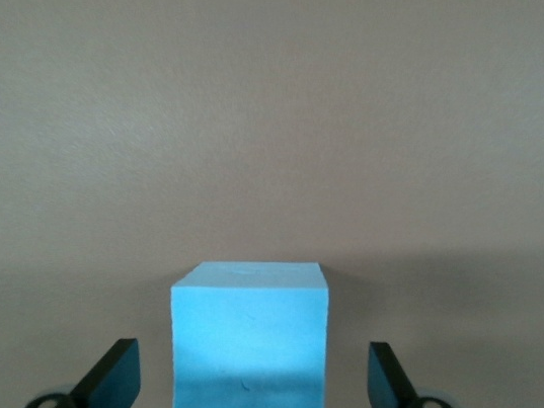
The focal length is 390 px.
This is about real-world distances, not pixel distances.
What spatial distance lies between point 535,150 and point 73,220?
0.250m

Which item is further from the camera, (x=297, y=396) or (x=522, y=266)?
(x=522, y=266)

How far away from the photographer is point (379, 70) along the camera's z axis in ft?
0.676

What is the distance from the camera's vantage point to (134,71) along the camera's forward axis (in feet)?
0.690

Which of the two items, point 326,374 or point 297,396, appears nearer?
point 297,396

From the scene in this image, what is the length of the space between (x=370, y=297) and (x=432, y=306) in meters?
0.034

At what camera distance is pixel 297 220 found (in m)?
0.208

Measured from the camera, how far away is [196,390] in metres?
0.146

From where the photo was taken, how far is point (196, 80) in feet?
0.687

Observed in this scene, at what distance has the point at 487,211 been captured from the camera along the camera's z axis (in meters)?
0.205

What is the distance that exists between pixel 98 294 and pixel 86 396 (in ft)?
0.349

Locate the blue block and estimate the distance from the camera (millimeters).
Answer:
(248, 359), 146 millimeters

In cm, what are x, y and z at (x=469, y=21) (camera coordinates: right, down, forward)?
(10.5, -9.7, 20.4)

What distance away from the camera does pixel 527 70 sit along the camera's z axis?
0.203 metres

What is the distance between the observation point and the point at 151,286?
0.693 feet

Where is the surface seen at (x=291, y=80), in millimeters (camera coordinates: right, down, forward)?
(10, -65, 208)

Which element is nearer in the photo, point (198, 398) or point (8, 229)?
point (198, 398)

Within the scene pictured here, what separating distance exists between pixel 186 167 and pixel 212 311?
9.0 centimetres
